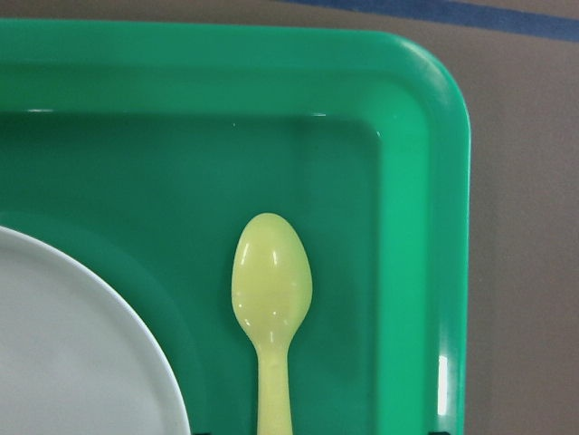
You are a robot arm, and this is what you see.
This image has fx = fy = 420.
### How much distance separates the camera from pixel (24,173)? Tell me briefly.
In camera coordinates, pixel (24,173) has a depth of 17 centimeters.

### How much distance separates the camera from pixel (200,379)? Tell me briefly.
In camera coordinates, pixel (200,379) has a depth of 18 centimeters.

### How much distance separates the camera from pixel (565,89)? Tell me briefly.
In camera coordinates, pixel (565,89) has a depth of 19 centimeters.

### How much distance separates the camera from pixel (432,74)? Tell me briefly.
In camera coordinates, pixel (432,74) has a depth of 15 centimeters.

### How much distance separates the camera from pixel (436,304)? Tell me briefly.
In camera coordinates, pixel (436,304) has a depth of 15 centimeters.

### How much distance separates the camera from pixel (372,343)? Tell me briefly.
In camera coordinates, pixel (372,343) has a depth of 18 centimeters.

